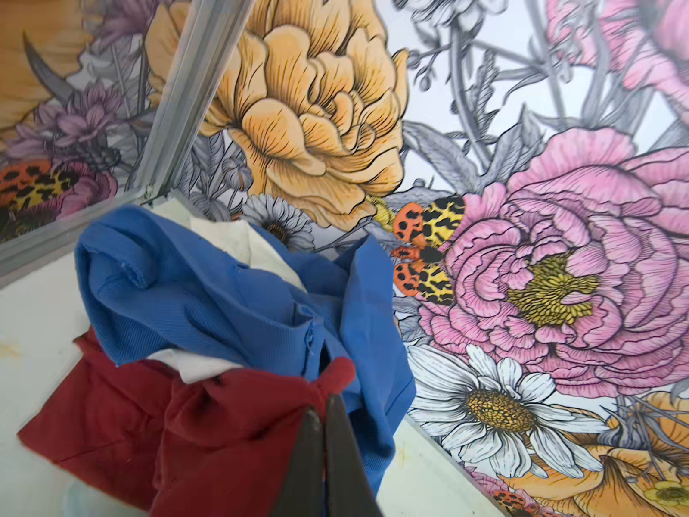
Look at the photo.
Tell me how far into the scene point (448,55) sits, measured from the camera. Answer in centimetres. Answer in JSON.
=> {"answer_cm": 28.5}
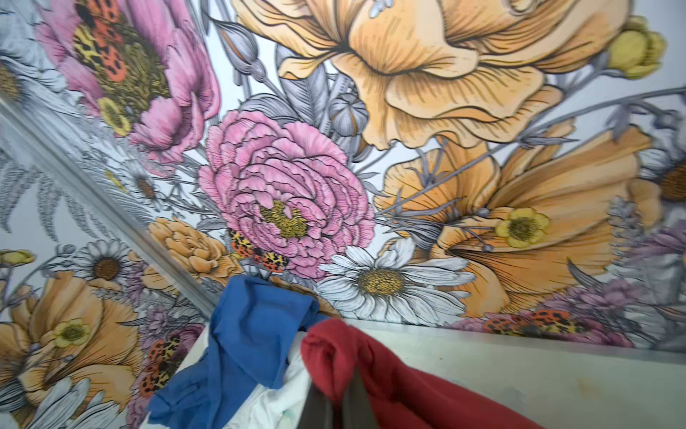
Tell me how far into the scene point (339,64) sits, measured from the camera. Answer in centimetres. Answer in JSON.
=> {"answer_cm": 26.9}
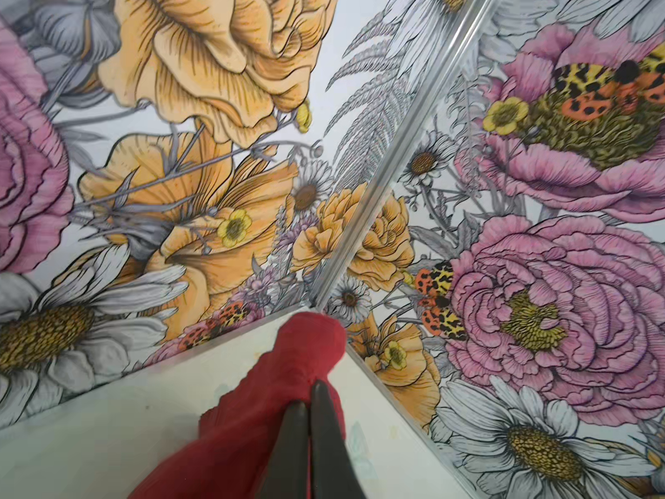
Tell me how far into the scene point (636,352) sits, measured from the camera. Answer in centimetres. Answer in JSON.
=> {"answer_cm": 46.1}
